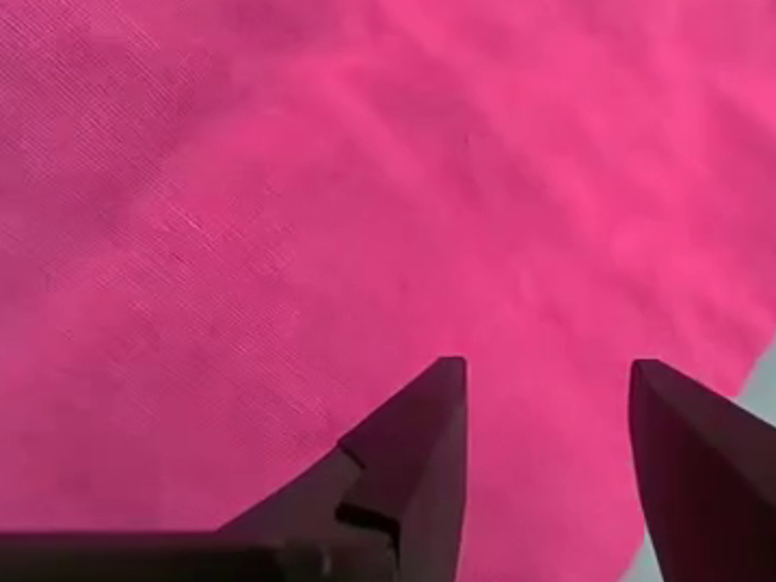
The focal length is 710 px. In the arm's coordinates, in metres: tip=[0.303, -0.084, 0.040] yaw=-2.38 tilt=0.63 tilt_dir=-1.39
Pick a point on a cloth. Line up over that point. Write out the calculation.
Cloth: pixel (212, 159)
Spot straight below the gripper: (474, 385)
Offset right in the image ≈ -0.051 m
Offset up in the image ≈ 0.039 m
Image right, in the arm's axes = (cos(yaw), sin(yaw)) = (cos(-2.38), sin(-2.38)) = (-0.724, -0.690)
Image up, in the arm's axes = (-sin(yaw), cos(yaw)) = (0.690, -0.724)
Move = offset right · image right + offset up · image up = -0.051 · (-0.724, -0.690) + 0.039 · (0.690, -0.724) = (0.064, 0.007) m
Goal = tip + move = (0.303, -0.084) + (0.064, 0.007) = (0.367, -0.077) m
Length of the move = √(0.064² + 0.007²) = 0.064 m
Lined up before the move (within 0.02 m)? 0.064 ≥ 0.02, so no
